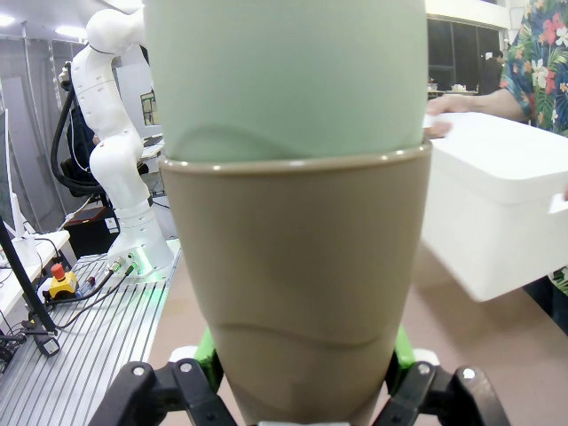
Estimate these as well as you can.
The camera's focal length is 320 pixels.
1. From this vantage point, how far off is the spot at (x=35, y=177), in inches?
I'd say 131.5 in.
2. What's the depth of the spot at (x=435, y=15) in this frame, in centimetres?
Looks like 493.5 cm.
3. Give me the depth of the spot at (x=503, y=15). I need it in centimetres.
I'd estimate 460.4 cm.
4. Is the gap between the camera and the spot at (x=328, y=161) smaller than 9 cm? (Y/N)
Y.
